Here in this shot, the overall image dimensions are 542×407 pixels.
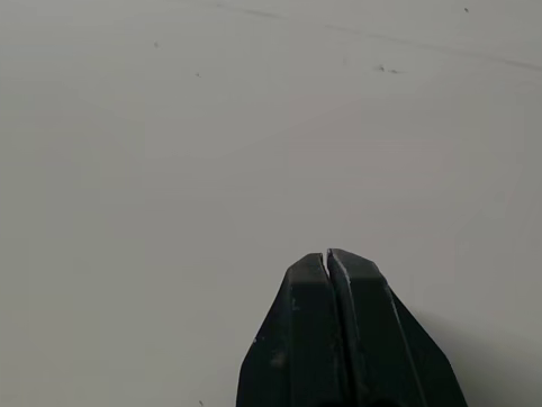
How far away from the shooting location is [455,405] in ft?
0.190

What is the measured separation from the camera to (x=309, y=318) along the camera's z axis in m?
0.068

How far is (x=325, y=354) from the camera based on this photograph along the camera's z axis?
63 mm

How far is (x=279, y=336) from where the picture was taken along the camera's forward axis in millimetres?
67

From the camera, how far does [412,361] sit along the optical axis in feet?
0.201

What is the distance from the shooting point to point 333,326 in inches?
2.64

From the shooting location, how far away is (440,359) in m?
0.063

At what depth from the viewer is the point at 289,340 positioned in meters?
0.065

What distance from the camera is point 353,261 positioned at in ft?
0.267
